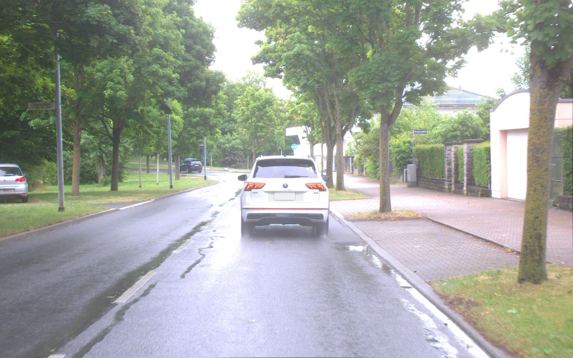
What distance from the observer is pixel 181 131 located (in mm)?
68335

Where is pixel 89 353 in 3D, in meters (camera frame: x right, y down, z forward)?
(-1.54, 1.41, 8.11)

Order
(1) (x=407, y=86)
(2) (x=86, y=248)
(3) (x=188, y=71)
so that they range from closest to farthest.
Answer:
(2) (x=86, y=248), (1) (x=407, y=86), (3) (x=188, y=71)

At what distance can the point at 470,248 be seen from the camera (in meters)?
17.2

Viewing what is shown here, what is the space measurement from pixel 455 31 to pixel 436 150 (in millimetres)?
25514

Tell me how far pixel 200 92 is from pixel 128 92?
44.4ft

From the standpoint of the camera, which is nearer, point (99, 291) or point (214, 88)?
point (99, 291)

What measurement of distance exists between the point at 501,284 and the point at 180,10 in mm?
39895

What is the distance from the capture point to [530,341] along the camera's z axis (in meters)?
8.22

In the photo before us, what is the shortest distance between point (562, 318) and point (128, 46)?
1572 centimetres

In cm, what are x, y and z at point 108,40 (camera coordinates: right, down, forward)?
(-390, -297, 2261)

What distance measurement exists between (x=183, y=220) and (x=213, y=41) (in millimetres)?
25823

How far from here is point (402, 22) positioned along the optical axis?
26.9 metres

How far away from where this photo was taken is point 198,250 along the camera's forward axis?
1747 cm

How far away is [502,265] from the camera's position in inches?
563

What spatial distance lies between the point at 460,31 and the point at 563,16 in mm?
14358

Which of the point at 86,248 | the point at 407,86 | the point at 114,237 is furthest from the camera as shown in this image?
the point at 407,86

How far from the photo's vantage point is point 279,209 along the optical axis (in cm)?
1980

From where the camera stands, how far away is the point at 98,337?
881 centimetres

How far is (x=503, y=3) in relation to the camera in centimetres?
2377

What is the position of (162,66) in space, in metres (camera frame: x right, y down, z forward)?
(-4.74, -4.19, 39.55)

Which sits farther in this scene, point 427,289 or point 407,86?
point 407,86

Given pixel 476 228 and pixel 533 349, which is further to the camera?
pixel 476 228
